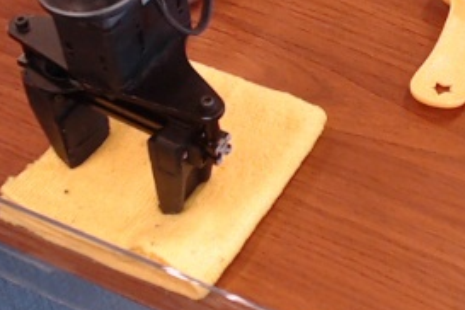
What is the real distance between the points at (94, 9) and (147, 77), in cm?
4.6
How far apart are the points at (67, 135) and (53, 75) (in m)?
0.029
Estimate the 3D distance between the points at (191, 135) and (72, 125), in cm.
6.9
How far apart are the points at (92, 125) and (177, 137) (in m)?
0.073
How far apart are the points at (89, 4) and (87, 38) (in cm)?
2.3
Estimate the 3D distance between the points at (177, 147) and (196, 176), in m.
0.042
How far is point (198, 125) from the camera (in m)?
0.401
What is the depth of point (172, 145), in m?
0.394
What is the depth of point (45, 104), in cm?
42.6
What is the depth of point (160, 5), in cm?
39.6
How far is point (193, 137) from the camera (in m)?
0.400
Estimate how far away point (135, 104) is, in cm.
41.4
